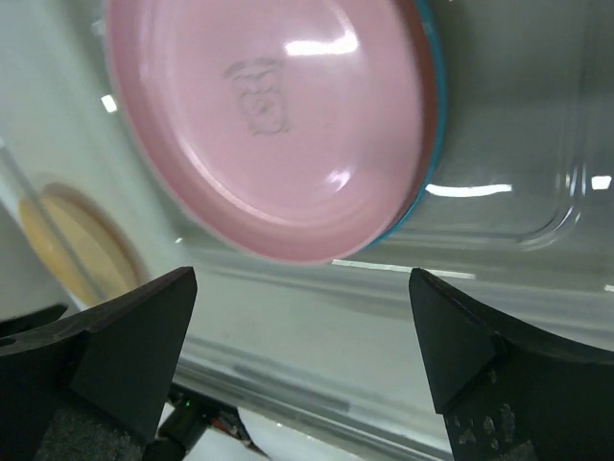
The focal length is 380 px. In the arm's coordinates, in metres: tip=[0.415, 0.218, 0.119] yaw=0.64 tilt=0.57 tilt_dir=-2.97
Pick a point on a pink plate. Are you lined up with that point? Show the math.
Pink plate: at (273, 110)
Where the gripper would land: (379, 188)
Offset right in the image ≈ -0.072 m
Offset up in the image ≈ 0.030 m
Image right, in the arm's axes = (cos(yaw), sin(yaw)) = (cos(0.64), sin(0.64)) = (0.802, 0.597)
Image up, in the arm's axes = (-sin(yaw), cos(yaw)) = (-0.597, 0.802)
Move = offset right × image right + offset up × image up = -0.072 × (0.802, 0.597) + 0.030 × (-0.597, 0.802) = (-0.076, -0.019) m
Goal = tip + move = (0.415, 0.218) + (-0.076, -0.019) = (0.339, 0.199) m
Distance to move = √((-0.076)² + (-0.019)²) = 0.078 m
Lined up (within 0.02 m)? 0.078 ≥ 0.02, so no
